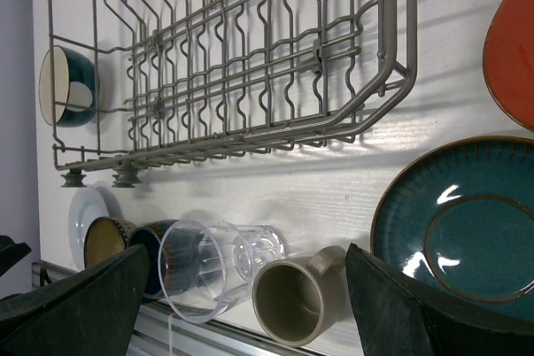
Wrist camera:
the teal bowl at x=454, y=219 fingertip range (meters) ... 0.16
the dish rack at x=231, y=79 approach-axis distance ahead of gripper (meters) ... 0.25
left or right from the gripper to the dish rack ... left
